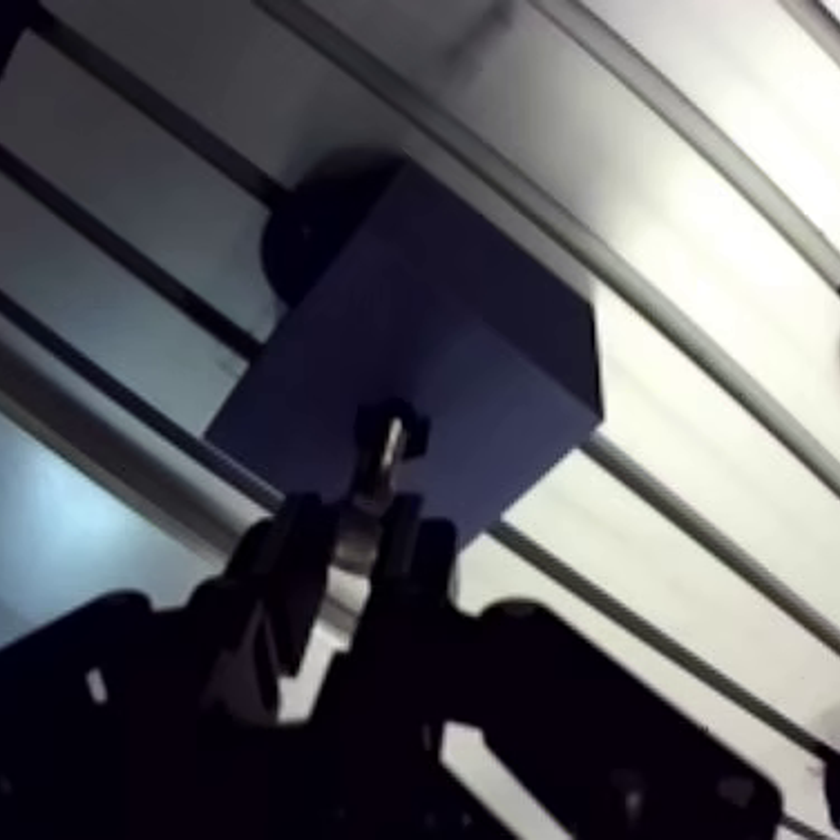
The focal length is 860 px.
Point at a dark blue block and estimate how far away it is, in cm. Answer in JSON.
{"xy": [436, 325], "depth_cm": 19.6}
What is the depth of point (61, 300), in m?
0.274
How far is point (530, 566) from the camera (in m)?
0.324
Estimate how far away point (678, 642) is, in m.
0.353
